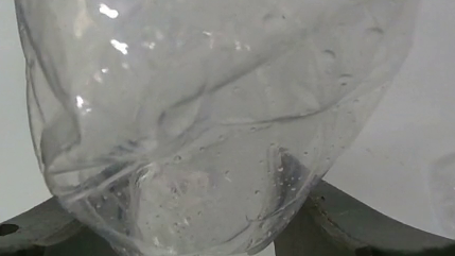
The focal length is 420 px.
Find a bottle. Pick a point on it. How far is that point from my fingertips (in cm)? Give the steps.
Where the fingertips would meet: at (204, 154), depth ≈ 14.9 cm
Bottle: at (217, 1), depth ≈ 34.4 cm
Forward = object depth − fingertip depth = 34.4 − 14.9 = 19.5 cm
Right of the fingertips ≈ 1.0 cm
Down from the fingertips ≈ -10.5 cm
Total distance = √(forward² + right² + down²) = √(19.5² + 1.0² + (-10.5)²) = 22.2 cm
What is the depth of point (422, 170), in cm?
33.2
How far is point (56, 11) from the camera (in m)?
0.311
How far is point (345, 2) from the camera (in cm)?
38.0
